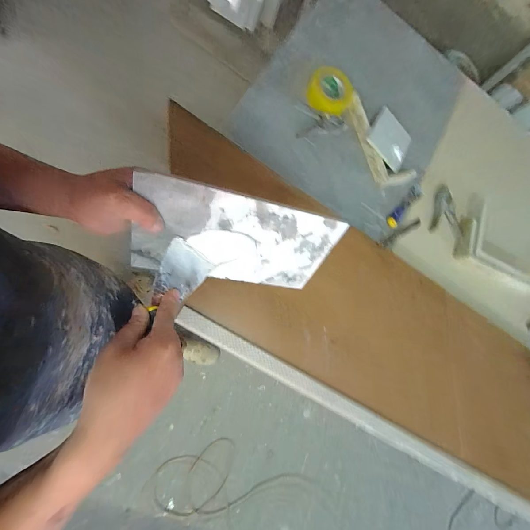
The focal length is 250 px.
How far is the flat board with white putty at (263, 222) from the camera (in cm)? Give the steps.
Edge pixels: (132, 183), (347, 231)
Actual size parallel to the image plane ≈ 30.8 cm
Size in the image = sqrt((347 - 132)^2 + (231 - 183)^2) = 220 px
Depth = focal length * actual size / size in the image = 250 * 30.8 / 220 = 35.0 cm
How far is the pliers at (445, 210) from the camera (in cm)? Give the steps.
Edge pixels: (441, 184), (434, 230)
Actual size parallel to the image plane ≈ 14.7 cm
Size in the image = sqrt((441 - 434)^2 + (230 - 184)^2) = 47 px
Depth = focal length * actual size / size in the image = 250 * 14.7 / 47 = 78.2 cm
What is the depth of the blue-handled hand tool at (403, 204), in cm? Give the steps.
Edge pixels: (419, 185), (388, 226)
Actual size parallel to the image plane ≈ 15.8 cm
Size in the image = sqrt((419 - 388)^2 + (226 - 185)^2) = 51 px
Depth = focal length * actual size / size in the image = 250 * 15.8 / 51 = 77.5 cm
